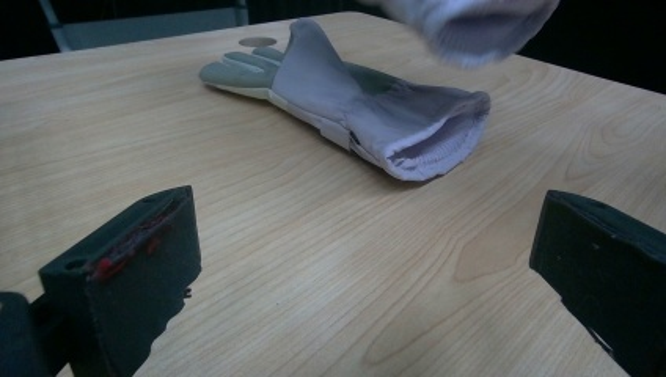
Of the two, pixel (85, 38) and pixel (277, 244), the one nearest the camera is pixel (277, 244).
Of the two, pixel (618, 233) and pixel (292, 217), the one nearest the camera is pixel (618, 233).
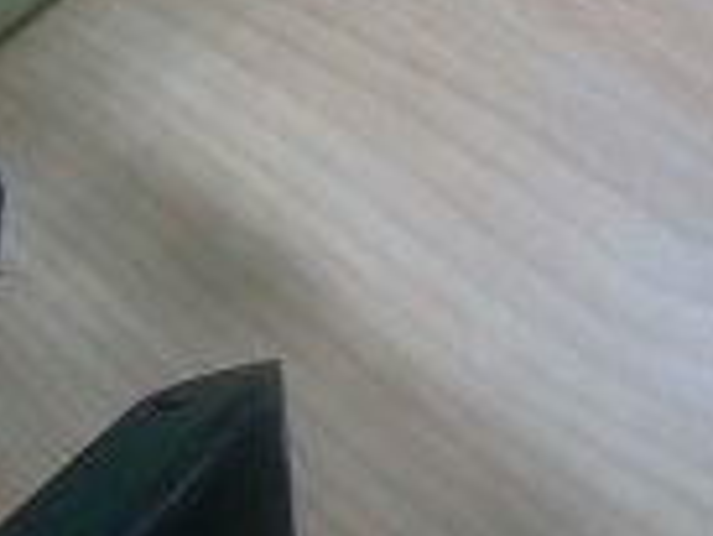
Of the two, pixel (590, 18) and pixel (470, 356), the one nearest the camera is pixel (470, 356).
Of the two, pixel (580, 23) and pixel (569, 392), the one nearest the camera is pixel (569, 392).
